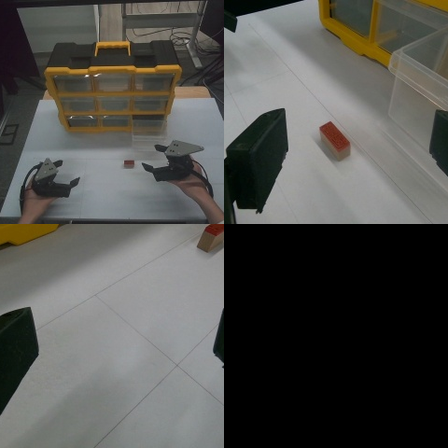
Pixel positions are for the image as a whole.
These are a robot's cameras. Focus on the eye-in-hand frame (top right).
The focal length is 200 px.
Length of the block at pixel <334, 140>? Approximately 41 mm.
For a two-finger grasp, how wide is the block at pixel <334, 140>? Approximately 20 mm.
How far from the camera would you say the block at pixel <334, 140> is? Approximately 201 mm.
